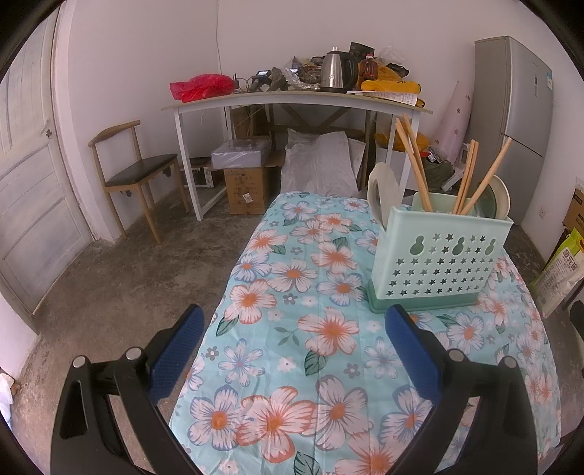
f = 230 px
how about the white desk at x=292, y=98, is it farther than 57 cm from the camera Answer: Yep.
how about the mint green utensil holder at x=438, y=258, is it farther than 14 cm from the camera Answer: Yep.
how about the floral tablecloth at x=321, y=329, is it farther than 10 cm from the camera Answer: Yep.
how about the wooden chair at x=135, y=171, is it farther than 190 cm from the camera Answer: Nope.
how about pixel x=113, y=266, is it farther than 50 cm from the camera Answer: Yep.
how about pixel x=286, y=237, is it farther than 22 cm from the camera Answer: Yep.
